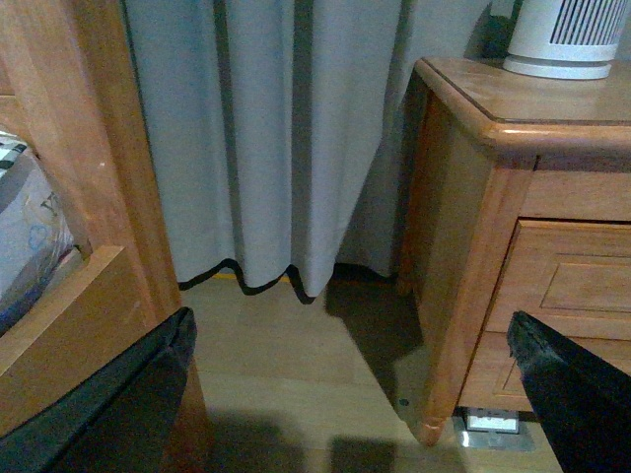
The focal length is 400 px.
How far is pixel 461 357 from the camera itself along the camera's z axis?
0.481 metres

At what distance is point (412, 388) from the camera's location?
69.6 centimetres

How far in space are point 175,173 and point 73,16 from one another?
0.479 m

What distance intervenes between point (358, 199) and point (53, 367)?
64.4 centimetres

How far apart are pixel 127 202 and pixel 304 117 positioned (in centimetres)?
42.9

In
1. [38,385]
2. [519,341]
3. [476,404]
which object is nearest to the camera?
[519,341]

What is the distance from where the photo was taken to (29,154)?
291 millimetres

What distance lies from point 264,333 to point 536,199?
0.581 m

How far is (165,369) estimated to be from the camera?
84 mm

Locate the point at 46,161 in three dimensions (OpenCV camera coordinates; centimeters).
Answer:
(-21.1, -6.4, 30.7)

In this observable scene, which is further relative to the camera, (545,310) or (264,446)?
(264,446)

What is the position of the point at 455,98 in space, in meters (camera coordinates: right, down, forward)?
(0.147, -0.151, 0.409)

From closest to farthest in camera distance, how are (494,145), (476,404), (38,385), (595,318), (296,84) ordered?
(38,385) → (494,145) → (595,318) → (476,404) → (296,84)

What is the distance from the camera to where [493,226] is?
0.380 metres

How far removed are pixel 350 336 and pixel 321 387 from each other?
13.6cm

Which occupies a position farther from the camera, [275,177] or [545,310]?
[275,177]

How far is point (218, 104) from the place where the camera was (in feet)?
2.333

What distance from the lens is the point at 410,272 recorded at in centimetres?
78.6

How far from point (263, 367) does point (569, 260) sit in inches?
21.06

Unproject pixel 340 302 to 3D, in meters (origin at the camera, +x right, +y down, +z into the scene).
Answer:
(0.057, 0.134, 0.881)

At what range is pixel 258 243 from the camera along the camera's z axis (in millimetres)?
817

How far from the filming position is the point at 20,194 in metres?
0.274

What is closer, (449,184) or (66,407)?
(66,407)

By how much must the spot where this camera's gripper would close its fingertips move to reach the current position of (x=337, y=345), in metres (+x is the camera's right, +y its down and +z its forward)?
(0.036, 0.183, 0.677)

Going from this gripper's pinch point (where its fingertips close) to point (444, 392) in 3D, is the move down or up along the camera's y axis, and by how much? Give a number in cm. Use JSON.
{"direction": "down", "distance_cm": 18.2}

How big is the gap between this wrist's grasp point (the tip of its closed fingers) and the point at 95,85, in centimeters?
28.2

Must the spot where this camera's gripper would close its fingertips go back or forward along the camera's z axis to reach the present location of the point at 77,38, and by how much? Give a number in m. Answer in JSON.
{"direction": "forward", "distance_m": 0.161}
